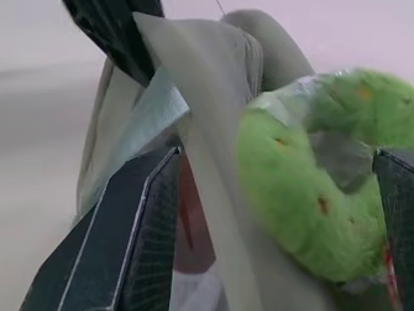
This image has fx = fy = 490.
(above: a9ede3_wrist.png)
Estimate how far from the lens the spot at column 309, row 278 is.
Approx. 110 millimeters

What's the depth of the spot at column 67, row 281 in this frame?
Approx. 64 millimeters

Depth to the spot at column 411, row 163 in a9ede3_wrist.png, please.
Approx. 85 millimeters

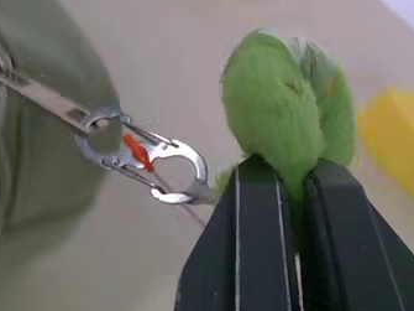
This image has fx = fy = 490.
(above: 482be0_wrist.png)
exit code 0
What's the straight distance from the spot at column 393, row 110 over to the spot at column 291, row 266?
Approx. 347 millimeters

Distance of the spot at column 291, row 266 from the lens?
Approx. 64 millimeters

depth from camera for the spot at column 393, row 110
Approx. 379 millimeters

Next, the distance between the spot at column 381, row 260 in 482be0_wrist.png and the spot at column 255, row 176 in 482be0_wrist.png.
Approx. 24 millimeters

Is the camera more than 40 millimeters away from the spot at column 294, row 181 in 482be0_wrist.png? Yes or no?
Yes

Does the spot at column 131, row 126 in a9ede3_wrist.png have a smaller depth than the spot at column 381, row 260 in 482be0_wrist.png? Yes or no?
No

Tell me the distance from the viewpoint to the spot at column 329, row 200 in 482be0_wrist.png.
Approx. 75 millimeters

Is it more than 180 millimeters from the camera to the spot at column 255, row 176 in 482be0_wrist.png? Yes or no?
No

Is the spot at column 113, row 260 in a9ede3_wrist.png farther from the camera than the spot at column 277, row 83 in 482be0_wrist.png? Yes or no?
No

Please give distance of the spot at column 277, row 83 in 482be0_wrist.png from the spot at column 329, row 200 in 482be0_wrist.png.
Approx. 24 millimeters

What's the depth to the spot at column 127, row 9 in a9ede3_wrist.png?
Approx. 181 millimeters

